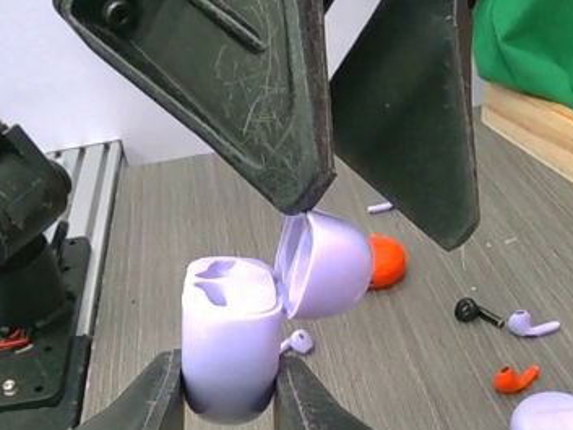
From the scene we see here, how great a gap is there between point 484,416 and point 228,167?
385 millimetres

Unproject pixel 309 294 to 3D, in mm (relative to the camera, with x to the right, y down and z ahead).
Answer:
(4, 15, 123)

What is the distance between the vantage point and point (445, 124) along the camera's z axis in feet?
0.630

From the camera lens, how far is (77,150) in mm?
752

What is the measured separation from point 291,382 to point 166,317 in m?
0.377

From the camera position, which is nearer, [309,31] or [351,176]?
[309,31]

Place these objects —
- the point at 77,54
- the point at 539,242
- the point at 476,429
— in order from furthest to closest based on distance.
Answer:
the point at 77,54 → the point at 539,242 → the point at 476,429

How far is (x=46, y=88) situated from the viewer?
2.366 ft

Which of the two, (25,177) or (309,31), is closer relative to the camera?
(309,31)

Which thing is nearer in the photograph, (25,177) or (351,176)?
(25,177)

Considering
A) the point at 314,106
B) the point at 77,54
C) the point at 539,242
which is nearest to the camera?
the point at 314,106

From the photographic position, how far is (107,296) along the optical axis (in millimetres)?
513

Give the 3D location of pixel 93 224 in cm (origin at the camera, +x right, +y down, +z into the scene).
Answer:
(-18.5, 0.9, 60.3)

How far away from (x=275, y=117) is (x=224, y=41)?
0.90 inches

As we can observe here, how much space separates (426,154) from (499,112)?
0.489 m

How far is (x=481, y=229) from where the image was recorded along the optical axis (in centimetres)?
53.1

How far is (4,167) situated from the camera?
0.408 meters

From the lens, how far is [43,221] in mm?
426

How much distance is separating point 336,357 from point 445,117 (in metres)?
0.266

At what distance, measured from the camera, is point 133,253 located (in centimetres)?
56.0

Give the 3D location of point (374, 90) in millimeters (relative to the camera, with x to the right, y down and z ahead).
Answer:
(27, -38, 205)

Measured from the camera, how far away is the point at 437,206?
0.196 meters

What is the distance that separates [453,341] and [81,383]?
0.848 ft
